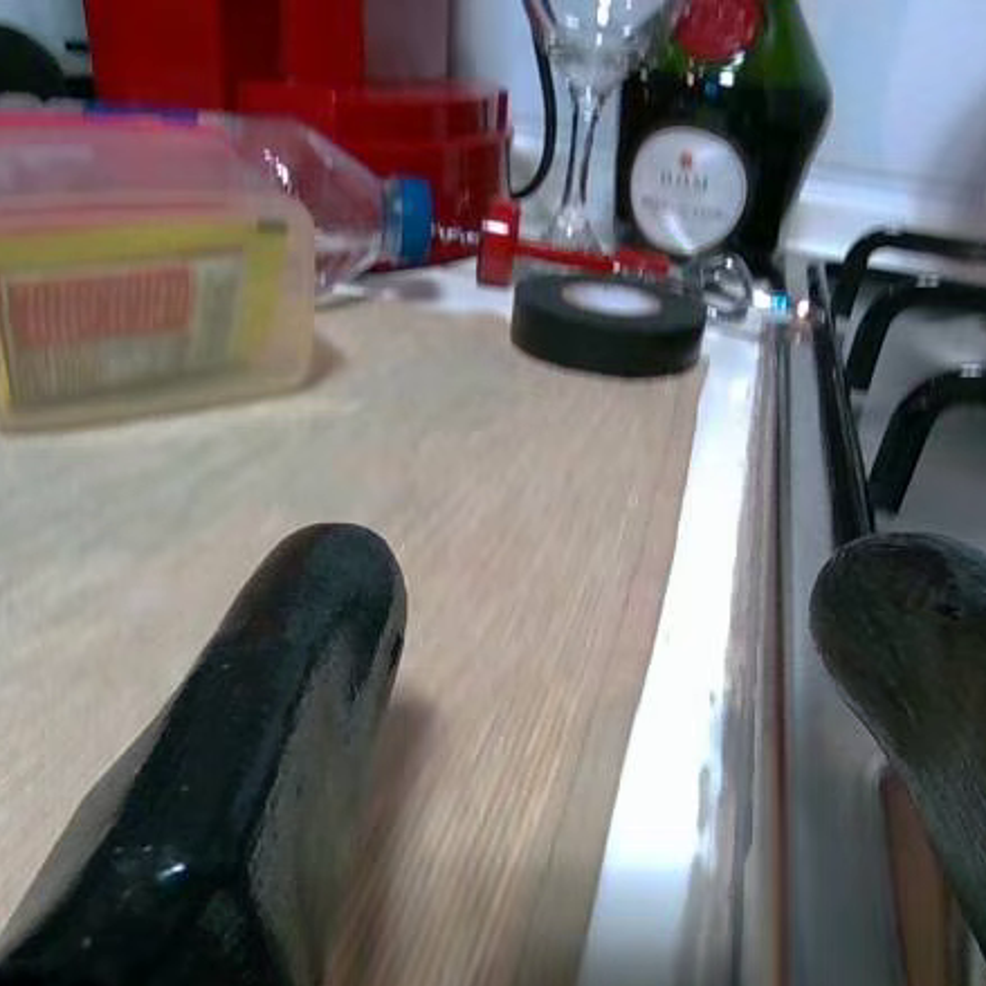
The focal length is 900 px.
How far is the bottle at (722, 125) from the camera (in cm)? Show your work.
Actual span ≈ 9.6 cm
Opposite edges: (622, 104), (815, 145)
Span in pixels = √((815 - 622)² + (145 - 104)²) = 197 px
Depth = focal length × actual span / span in pixels = 900 × 9.6 / 197 = 43.9 cm
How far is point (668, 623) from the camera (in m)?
0.185
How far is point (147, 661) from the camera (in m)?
0.152
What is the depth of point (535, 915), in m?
0.118
